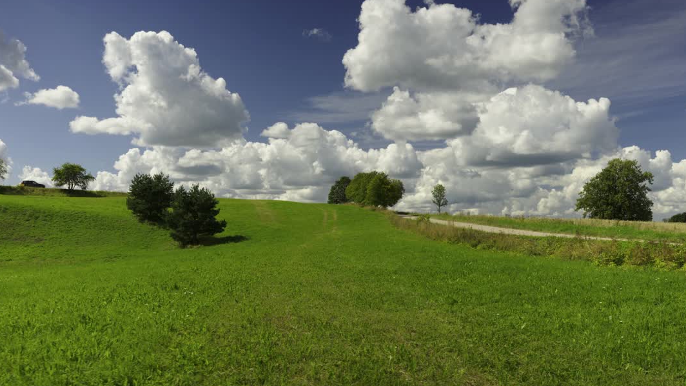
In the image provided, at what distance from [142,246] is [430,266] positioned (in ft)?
119

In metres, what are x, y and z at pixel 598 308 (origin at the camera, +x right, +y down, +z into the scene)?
(7.23, 3.27, 10.18)

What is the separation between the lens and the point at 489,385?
20.1 ft

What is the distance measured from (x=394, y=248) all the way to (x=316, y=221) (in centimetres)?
3937

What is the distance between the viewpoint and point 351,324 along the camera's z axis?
9059mm

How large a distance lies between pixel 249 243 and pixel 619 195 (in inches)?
2204

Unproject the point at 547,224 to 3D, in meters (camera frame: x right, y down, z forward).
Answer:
(22.52, 3.50, 40.07)

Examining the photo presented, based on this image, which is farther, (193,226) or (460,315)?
(193,226)

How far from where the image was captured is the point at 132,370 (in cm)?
670

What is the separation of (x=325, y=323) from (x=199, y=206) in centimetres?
3578

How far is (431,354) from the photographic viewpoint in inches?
289

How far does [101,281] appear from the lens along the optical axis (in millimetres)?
15688

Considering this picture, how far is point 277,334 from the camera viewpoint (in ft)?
27.5

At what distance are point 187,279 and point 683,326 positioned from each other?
1599 centimetres

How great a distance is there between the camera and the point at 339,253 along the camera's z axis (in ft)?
77.5

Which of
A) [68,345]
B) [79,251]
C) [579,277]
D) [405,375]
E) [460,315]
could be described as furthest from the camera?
[79,251]

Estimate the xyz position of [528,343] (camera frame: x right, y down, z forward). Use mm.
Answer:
(4040, 3273, 7867)

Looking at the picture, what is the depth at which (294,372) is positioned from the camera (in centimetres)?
654

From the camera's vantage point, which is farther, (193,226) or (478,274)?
(193,226)

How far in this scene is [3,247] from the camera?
125ft

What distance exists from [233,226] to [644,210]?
206 ft

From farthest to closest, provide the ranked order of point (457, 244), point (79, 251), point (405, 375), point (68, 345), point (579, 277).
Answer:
1. point (79, 251)
2. point (457, 244)
3. point (579, 277)
4. point (68, 345)
5. point (405, 375)

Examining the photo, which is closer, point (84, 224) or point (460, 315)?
point (460, 315)
